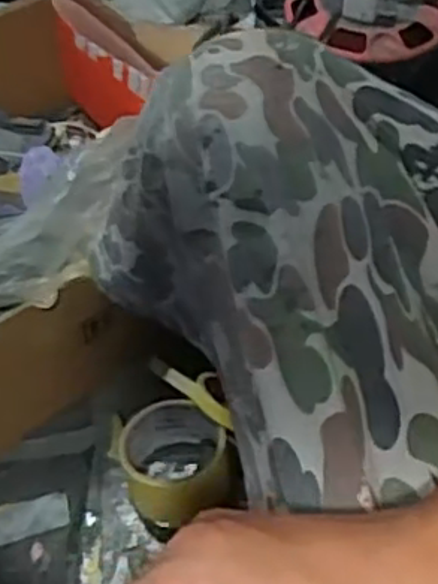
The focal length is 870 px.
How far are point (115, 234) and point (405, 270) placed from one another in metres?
0.215

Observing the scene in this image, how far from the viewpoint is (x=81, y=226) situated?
73.9cm

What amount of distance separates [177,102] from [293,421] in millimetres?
165

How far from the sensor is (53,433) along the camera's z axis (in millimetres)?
812

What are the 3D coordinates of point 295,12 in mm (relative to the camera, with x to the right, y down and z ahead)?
(95, -348, 1053)

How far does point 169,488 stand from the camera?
0.706 meters

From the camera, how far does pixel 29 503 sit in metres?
0.740

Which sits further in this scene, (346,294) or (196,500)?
(196,500)

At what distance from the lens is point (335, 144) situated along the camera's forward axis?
0.398 metres

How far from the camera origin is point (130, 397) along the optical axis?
80.9 cm

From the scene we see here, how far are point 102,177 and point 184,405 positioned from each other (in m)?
0.209

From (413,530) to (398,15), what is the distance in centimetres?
87.4

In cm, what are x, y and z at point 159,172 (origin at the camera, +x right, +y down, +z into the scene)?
(-3.3, -6.5, 46.9)

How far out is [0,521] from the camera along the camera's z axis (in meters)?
0.738

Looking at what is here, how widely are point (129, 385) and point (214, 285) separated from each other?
0.380m

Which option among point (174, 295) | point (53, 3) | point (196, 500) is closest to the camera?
point (174, 295)

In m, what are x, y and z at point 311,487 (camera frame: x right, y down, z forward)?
(0.037, 0.077, 0.357)

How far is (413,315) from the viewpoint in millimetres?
366

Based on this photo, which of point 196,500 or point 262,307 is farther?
point 196,500

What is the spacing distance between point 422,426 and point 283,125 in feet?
0.487

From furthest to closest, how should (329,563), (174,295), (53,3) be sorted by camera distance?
(53,3) → (174,295) → (329,563)

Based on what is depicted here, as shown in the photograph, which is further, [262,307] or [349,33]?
[349,33]

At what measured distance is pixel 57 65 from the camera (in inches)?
38.15
